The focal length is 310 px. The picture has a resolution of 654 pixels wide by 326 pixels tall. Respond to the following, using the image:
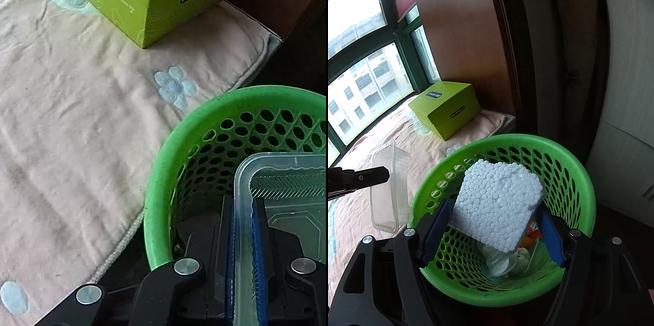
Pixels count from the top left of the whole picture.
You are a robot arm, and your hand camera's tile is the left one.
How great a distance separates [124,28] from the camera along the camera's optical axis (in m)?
0.31

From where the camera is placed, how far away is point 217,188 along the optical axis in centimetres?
39.4

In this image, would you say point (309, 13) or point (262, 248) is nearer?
point (262, 248)

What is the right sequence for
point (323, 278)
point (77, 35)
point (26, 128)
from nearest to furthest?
1. point (323, 278)
2. point (26, 128)
3. point (77, 35)

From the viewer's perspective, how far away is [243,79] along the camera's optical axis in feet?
1.04

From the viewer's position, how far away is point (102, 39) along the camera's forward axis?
307mm

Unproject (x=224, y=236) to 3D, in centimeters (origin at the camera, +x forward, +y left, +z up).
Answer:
(9.6, -1.9, -2.3)

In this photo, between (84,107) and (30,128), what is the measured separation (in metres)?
0.05

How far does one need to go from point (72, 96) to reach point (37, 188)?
8.9 centimetres

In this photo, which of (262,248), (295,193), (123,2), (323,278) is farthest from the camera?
(123,2)

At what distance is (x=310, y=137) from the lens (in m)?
0.32

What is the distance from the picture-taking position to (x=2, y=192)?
228 millimetres

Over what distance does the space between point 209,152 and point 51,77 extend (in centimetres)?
17.0

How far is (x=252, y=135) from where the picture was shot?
1.046 ft

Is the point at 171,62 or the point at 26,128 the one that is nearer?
the point at 26,128

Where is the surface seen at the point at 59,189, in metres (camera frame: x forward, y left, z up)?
(0.239, 0.082, -0.021)

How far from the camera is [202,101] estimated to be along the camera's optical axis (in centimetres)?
29.6

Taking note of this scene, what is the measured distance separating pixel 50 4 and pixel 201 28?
0.18 metres

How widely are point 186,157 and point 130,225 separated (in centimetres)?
7.2

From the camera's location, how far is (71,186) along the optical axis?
241 mm

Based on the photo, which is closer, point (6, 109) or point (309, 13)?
point (6, 109)

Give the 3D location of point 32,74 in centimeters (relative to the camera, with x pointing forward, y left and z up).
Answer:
(27.6, 13.0, 8.0)

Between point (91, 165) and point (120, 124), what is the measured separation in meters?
0.05
